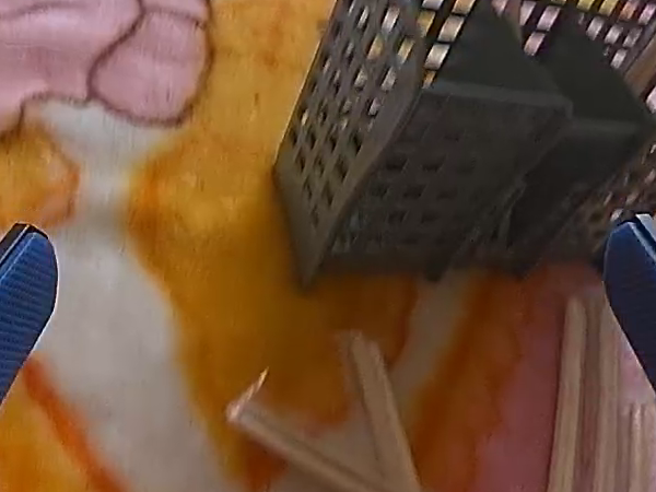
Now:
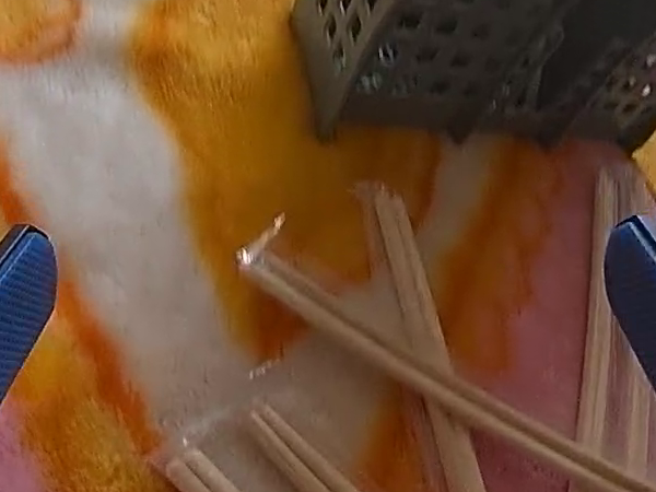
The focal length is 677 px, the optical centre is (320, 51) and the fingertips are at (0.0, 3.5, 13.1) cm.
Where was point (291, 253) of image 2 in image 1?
[274, 402]
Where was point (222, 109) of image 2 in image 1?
[210, 268]
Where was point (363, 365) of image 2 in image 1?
out of view
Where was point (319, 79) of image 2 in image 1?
[300, 234]
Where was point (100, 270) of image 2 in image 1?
[106, 421]
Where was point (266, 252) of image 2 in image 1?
[251, 403]
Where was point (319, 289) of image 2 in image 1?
[300, 432]
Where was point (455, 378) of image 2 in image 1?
out of view
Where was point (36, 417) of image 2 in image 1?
out of view
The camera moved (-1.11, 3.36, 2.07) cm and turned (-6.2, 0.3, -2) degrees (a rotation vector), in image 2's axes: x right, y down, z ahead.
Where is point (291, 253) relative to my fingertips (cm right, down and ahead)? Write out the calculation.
Match in image 1: (274, 402)
Lens distortion: too large to triangulate
Depth ≈ 20.0 cm
Right of the camera ≈ -0.9 cm
Down from the camera ≈ 6.2 cm
Offset = (right, down, depth) − fingertips = (-0.9, 6.2, 20.0) − (0.0, 3.5, 13.1) = (-0.9, 2.7, 6.9) cm
Between the fingers? no
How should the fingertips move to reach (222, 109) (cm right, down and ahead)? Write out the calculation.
Match in image 1: (210, 268)
Lens distortion: too large to triangulate
Depth ≈ 23.0 cm
Right of the camera = (x − centre x) × depth / focal length = (222 − 320) × 23.0 / 677 = -3.3 cm
Down from the camera = (y − centre y) × depth / focal length = (109 − 51) × 23.0 / 677 = 2.0 cm
Offset = (right, down, depth) − fingertips = (-3.3, 2.0, 23.0) − (0.0, 3.5, 13.1) = (-3.3, -1.5, 9.9) cm
Between the fingers? no
